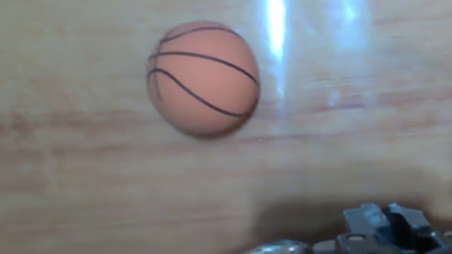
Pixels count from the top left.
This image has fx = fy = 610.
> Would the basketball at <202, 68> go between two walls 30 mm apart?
No.
